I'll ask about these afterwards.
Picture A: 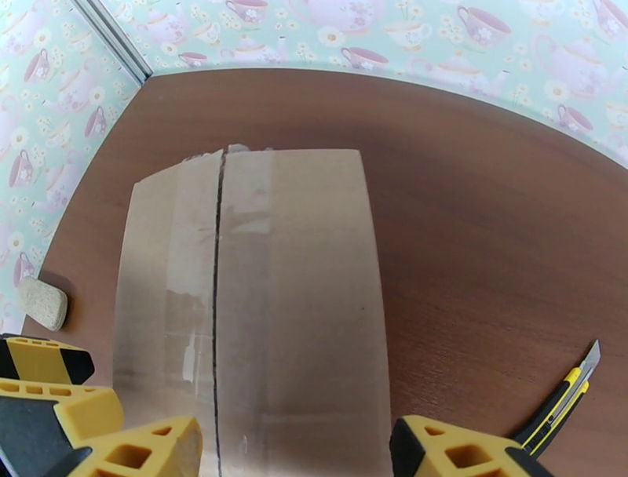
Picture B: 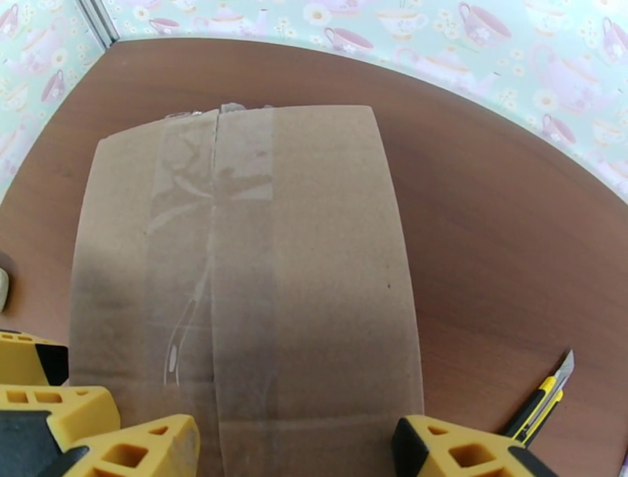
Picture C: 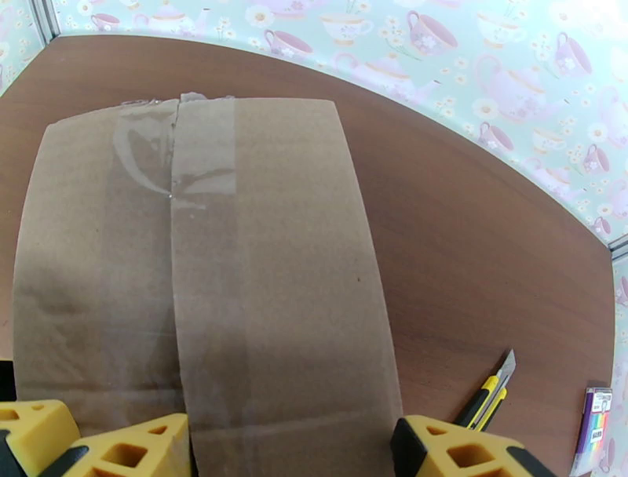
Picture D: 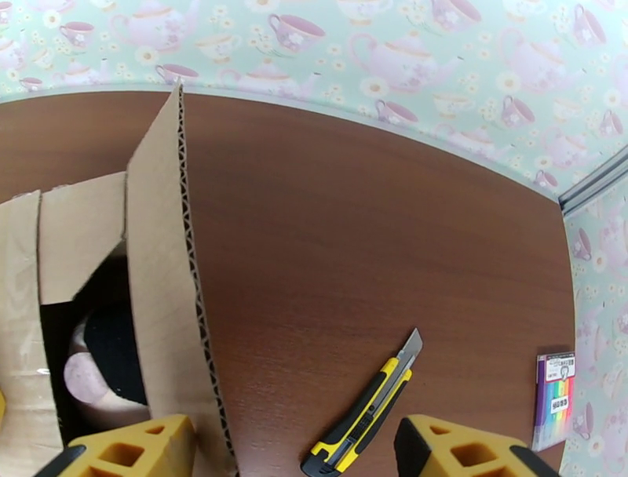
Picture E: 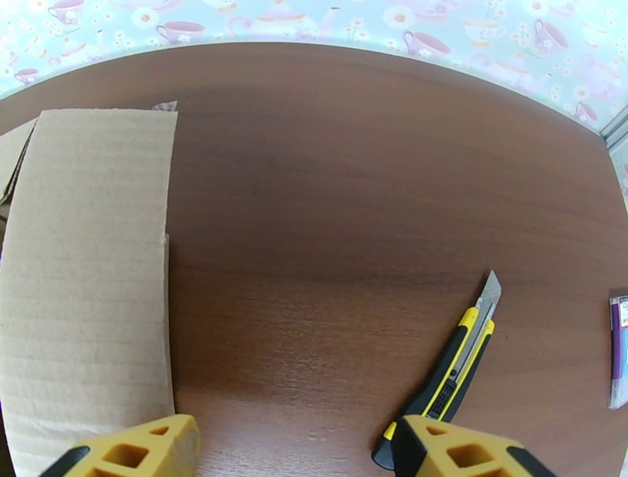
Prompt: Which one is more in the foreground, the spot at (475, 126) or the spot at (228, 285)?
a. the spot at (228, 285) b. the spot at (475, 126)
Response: a.

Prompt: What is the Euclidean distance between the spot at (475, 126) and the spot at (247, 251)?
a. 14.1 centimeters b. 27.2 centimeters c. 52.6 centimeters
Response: b.

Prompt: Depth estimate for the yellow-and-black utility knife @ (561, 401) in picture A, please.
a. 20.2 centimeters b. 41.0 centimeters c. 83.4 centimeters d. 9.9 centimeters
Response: a.

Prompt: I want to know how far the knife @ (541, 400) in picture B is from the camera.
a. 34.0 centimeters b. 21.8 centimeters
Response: b.

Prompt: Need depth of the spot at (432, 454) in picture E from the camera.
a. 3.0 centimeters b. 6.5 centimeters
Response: b.

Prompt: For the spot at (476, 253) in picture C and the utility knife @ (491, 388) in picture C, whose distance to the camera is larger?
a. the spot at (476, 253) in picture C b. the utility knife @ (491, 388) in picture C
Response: a.

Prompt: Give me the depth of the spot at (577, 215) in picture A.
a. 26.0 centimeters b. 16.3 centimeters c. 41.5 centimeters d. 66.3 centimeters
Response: a.

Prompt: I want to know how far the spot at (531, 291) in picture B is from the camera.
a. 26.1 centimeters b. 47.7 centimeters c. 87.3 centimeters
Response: a.

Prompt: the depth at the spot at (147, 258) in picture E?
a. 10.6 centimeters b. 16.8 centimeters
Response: a.

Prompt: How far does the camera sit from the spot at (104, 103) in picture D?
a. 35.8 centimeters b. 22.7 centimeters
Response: a.

